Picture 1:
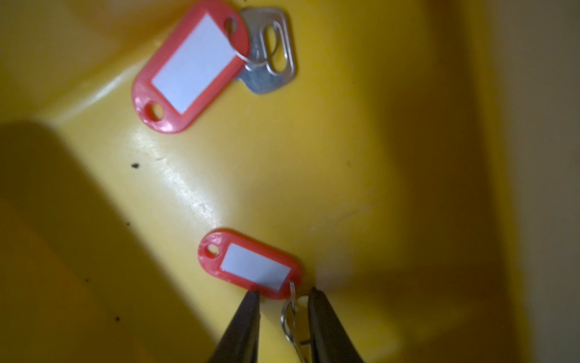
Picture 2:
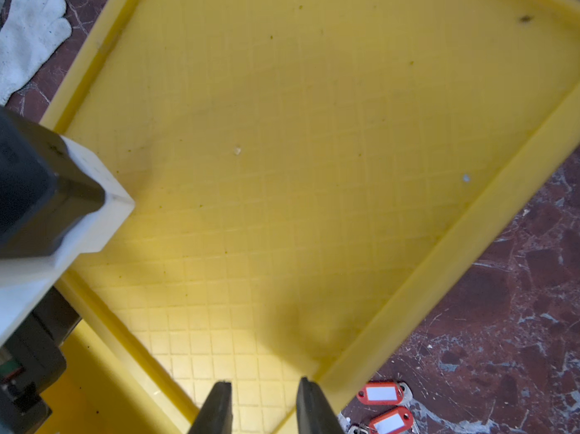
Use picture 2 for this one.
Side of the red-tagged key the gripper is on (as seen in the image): left
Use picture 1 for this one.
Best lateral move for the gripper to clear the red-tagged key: right.
